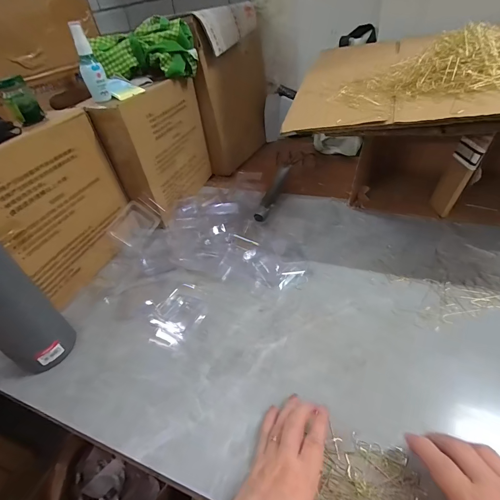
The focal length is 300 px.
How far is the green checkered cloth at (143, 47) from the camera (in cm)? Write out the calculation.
Endpoints: (92, 50), (195, 47)
Physical size: about 21.8 cm
Apparent size = sqrt((195 - 92)^2 + (50 - 47)^2) = 103 px
Distance from the camera = focal length * physical size / apparent size = 300 * 21.8 / 103 = 63.5 cm
